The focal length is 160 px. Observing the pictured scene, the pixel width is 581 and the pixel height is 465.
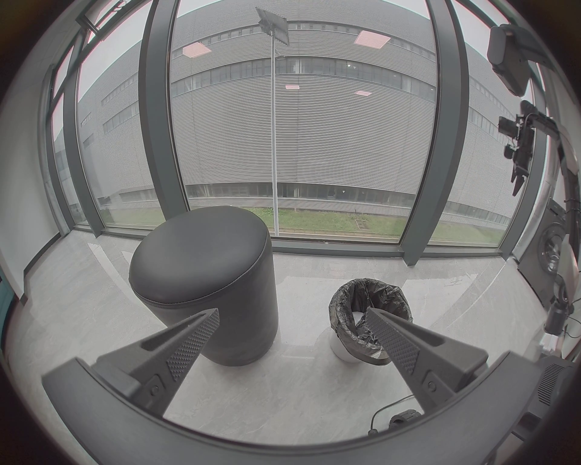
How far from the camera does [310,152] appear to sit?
0.702 metres

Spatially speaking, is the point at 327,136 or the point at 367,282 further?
the point at 327,136

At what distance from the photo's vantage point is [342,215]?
870 mm

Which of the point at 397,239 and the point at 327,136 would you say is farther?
the point at 397,239

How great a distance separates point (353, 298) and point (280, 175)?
2.117 feet

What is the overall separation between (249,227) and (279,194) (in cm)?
54.1

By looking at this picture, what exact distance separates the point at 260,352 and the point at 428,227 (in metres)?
0.958

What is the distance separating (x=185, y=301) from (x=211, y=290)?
0.132ft

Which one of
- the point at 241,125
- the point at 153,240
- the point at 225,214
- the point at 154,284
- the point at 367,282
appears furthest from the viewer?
the point at 241,125

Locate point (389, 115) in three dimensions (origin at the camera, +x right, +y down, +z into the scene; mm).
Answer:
(466, -558, 557)

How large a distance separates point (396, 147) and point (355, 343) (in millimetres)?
850

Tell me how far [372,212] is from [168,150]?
3.921 ft

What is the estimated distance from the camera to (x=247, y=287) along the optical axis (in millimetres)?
246

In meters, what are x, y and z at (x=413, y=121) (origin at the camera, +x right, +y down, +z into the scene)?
(0.608, -0.556, 0.546)

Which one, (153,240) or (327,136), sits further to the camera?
(327,136)

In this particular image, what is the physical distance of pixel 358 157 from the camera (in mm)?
691

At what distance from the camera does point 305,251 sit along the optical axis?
2.997 ft

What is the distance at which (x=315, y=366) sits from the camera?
1.420ft

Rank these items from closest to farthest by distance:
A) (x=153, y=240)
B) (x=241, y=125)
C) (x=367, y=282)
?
(x=153, y=240)
(x=367, y=282)
(x=241, y=125)

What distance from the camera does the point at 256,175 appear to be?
78.1cm

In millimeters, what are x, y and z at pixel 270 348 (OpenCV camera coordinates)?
(-72, 414, 484)

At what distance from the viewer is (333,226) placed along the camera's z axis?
91.3 centimetres

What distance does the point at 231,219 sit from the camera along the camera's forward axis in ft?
1.150
